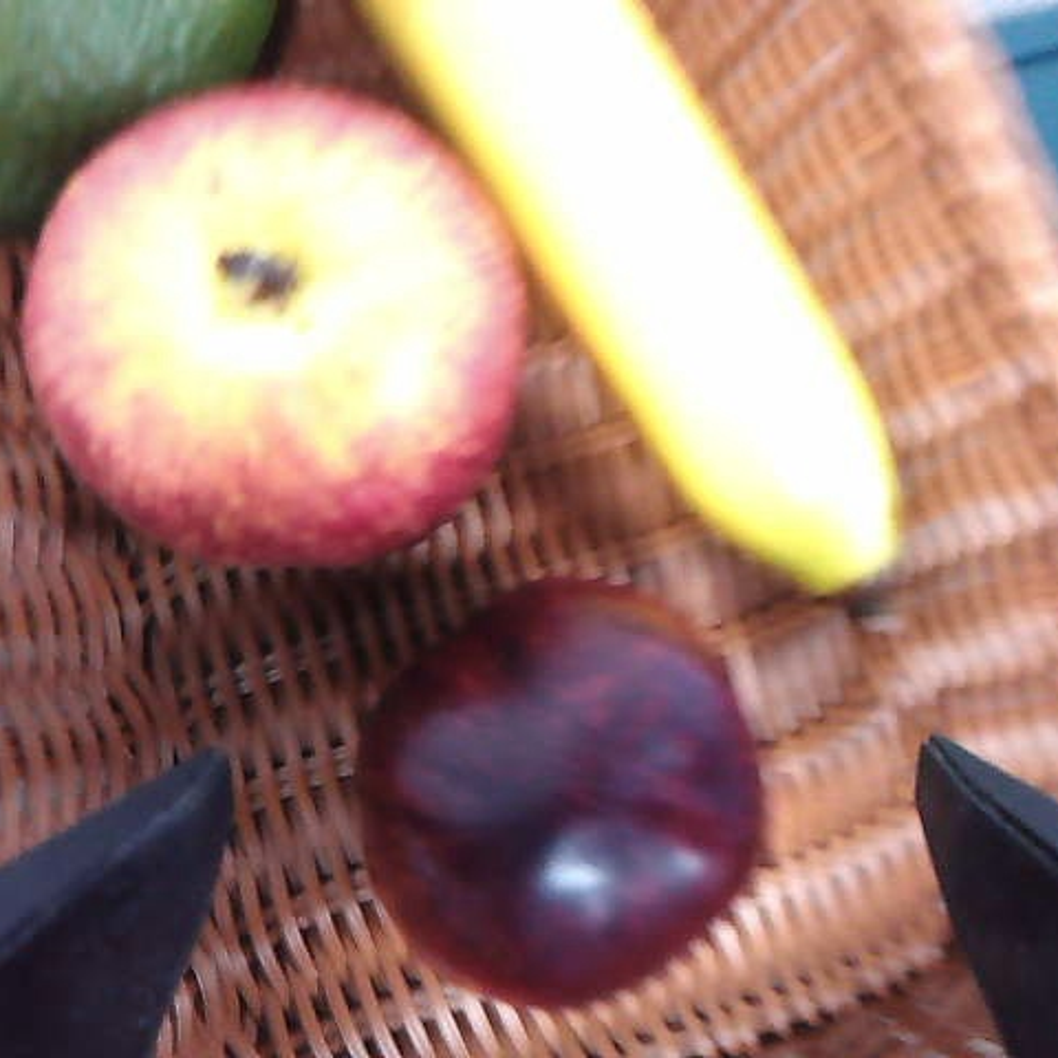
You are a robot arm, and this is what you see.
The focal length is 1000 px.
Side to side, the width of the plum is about 5.8 centimetres.
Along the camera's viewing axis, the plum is 12.7 centimetres out.
